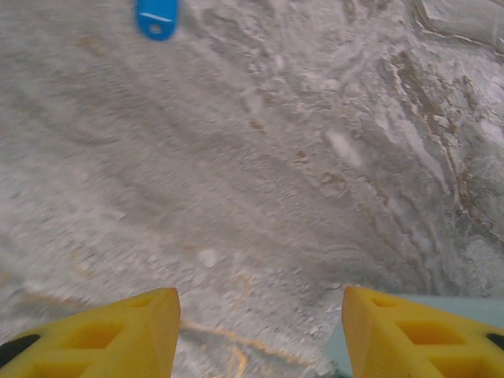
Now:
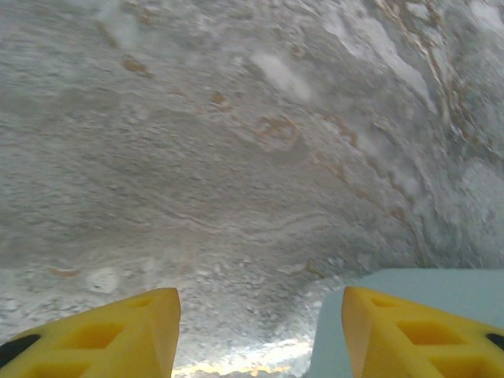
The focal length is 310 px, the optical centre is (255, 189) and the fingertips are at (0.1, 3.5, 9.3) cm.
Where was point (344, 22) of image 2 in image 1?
[389, 120]
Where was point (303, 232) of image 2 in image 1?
[341, 259]
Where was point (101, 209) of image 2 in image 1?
[217, 210]
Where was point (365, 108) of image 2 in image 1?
[397, 180]
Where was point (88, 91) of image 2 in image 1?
[227, 135]
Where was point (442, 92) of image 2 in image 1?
[454, 180]
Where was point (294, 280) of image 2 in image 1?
[329, 294]
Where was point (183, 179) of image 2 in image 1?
[270, 202]
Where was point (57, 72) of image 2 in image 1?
[214, 121]
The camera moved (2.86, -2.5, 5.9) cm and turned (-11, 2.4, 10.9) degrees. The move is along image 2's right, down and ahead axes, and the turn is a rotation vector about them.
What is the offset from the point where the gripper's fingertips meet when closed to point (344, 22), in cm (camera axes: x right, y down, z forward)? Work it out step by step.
Same point in image 1: (389, 120)
Lens distortion: small
Corrected for the turn = (389, 120) rotated by (11, -2.4, -10.9) degrees = (361, 31)
Shift in x = 361 - 344 = 17 px
Pixels from centre = 361 - 255 = 106 px
Depth = (focal length * move right - pixels from centre * move ahead) / shift = (310 * 2.86 - 106 * 5.9) / 17 = (886.6 - 625.4) / 17 = 261.2 / 17 = 15.4 cm
Right of the camera = (x - centre x) * depth / focal length = (344 - 255) * 15.4 / 310 = 4.4 cm
Down from the camera = (y - centre y) * depth / focal length = (22 - 189) * 15.4 / 310 = -8.3 cm
Offset = (right, down, depth) - fingertips = (4.4, -8.3, 15.4) - (0.1, 3.5, 9.3) = (4.3, -11.8, 6.1) cm
Between the fingers? no
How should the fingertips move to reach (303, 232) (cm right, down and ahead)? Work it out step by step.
Same point in image 1: (341, 259)
Lens distortion: small
Corrected for the turn = (341, 259) rotated by (11, -2.4, -10.9) degrees = (331, 183)
Shift in y = 183 - 232 = -49 px
Pixels from centre = 183 - 189 = -6 px
Depth = (focal length * move down - pixels from centre * move ahead) / shift = (310 * (-2.5) - (-6) * 5.9) / (-49) = (-775 - (-35.4)) / (-49) = -739.6 / (-49) = 15.1 cm
Right of the camera = (x - centre x) * depth / focal length = (303 - 255) * 15.1 / 310 = 2.3 cm
Down from the camera = (y - centre y) * depth / focal length = (232 - 189) * 15.1 / 310 = 2.1 cm
Offset = (right, down, depth) - fingertips = (2.3, 2.1, 15.1) - (0.1, 3.5, 9.3) = (2.2, -1.4, 5.8) cm
Between the fingers? no
